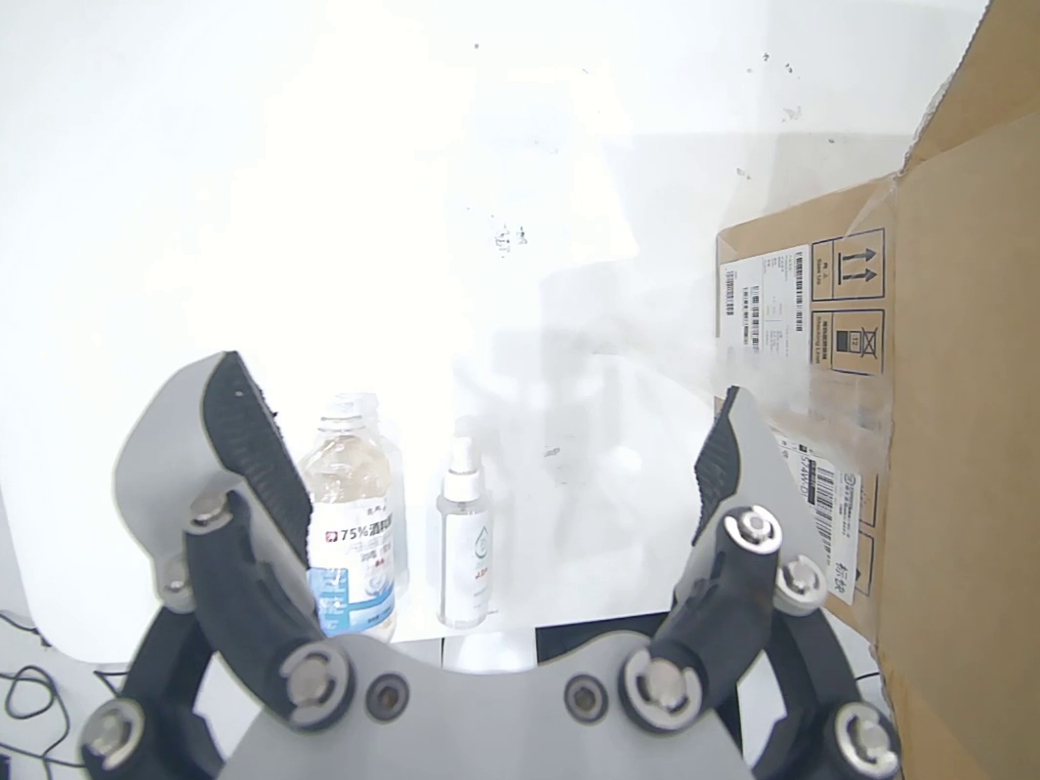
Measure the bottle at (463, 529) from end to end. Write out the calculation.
Physical size ≈ 14.0 cm
Endpoints: (463, 437), (465, 628)
Size in pixels = sqrt((465 - 463)^2 + (628 - 437)^2) = 191 px
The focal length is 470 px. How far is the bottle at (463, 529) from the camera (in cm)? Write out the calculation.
Distance from the camera = focal length * physical size / size in pixels = 470 * 14.0 / 191 = 34.5 cm
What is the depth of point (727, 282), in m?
0.344
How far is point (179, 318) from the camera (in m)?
0.335
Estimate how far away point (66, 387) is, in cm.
33.4
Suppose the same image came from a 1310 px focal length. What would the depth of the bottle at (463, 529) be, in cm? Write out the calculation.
Distance from the camera = focal length * physical size / size in pixels = 1310 * 14.0 / 191 = 96.0 cm
